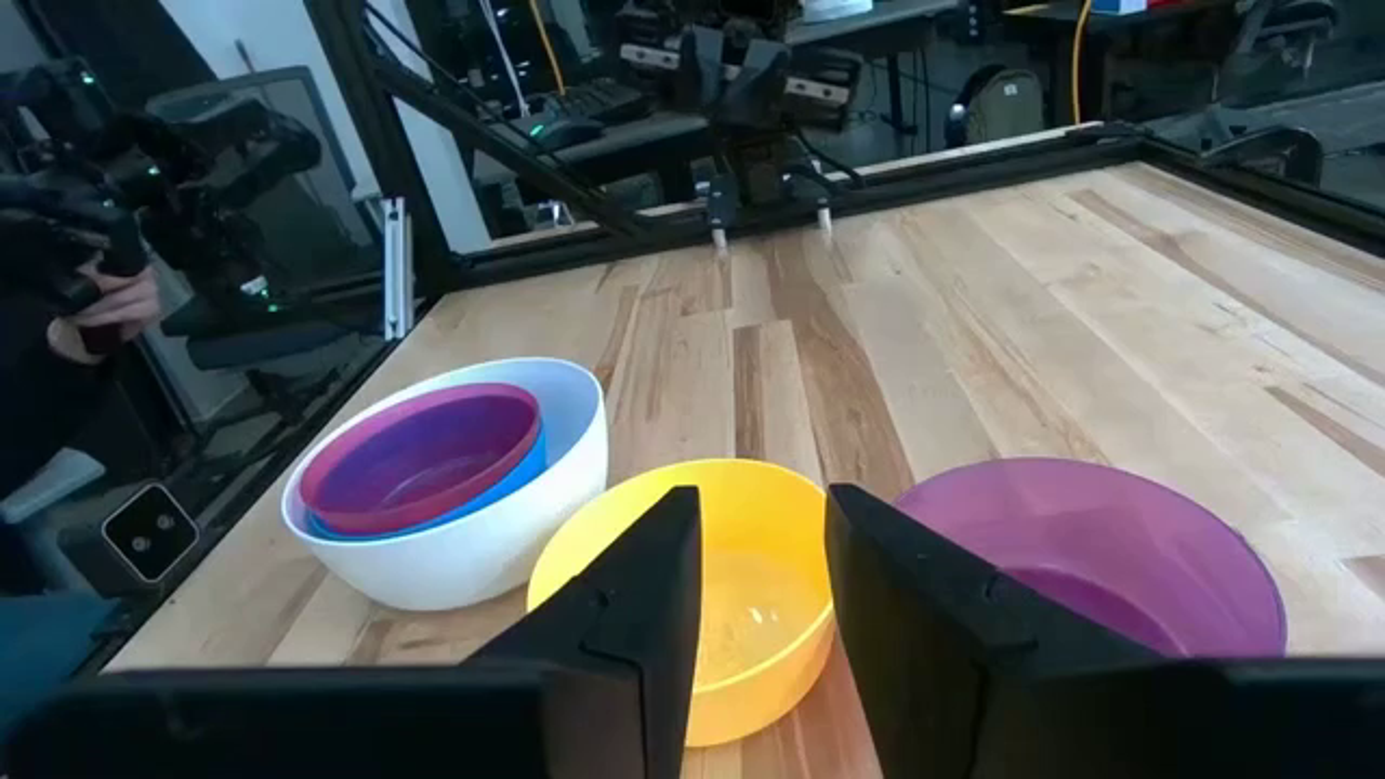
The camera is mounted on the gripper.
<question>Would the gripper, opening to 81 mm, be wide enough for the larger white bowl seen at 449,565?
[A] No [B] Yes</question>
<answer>A</answer>
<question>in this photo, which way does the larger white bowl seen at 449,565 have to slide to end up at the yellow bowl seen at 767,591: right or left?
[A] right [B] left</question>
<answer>A</answer>
